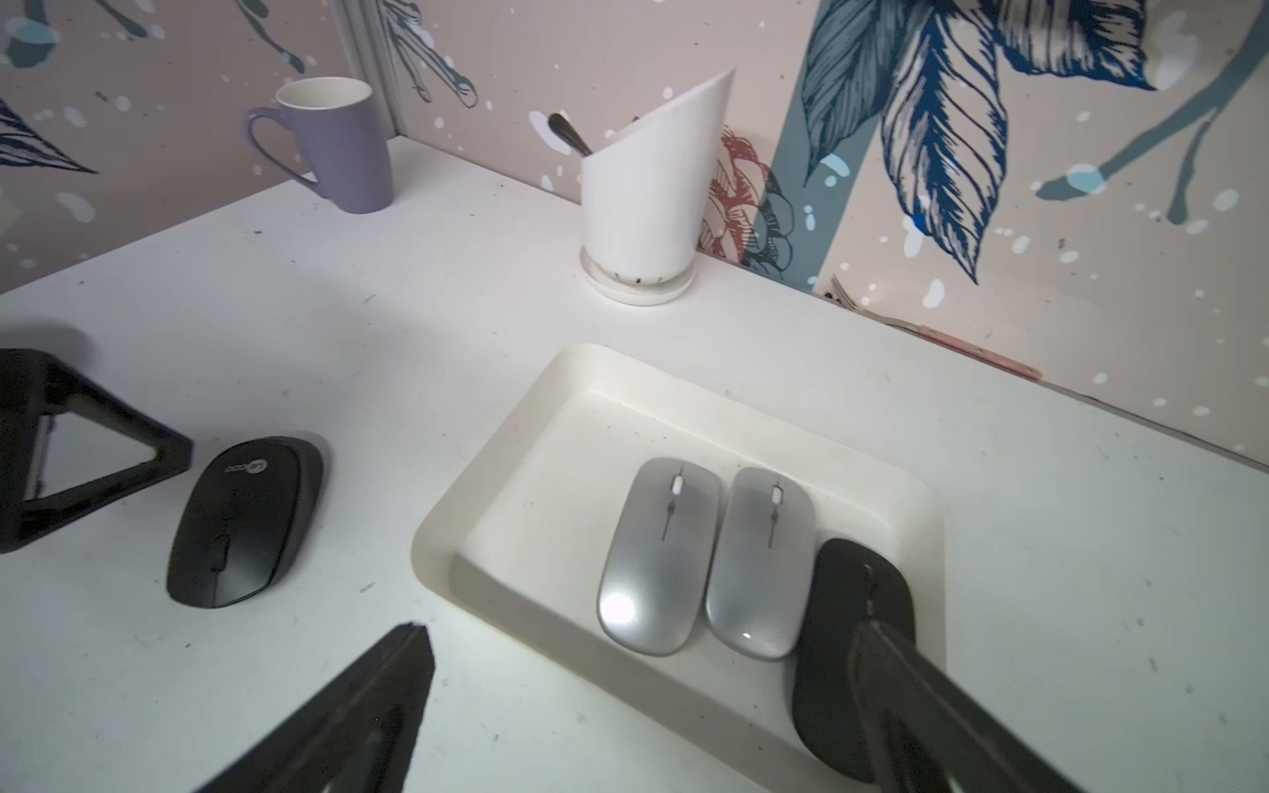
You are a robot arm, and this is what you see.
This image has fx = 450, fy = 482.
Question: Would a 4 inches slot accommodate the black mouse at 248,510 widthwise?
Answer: Yes

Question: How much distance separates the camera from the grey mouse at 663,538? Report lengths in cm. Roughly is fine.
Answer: I'd estimate 27 centimetres.

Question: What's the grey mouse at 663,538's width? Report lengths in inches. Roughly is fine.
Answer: 2 inches or so.

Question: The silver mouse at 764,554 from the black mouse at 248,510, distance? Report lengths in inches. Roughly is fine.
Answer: It comes to 11 inches.

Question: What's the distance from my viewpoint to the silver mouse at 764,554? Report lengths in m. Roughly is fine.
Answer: 0.26 metres.

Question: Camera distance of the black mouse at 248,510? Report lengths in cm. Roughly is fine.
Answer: Around 24 centimetres.

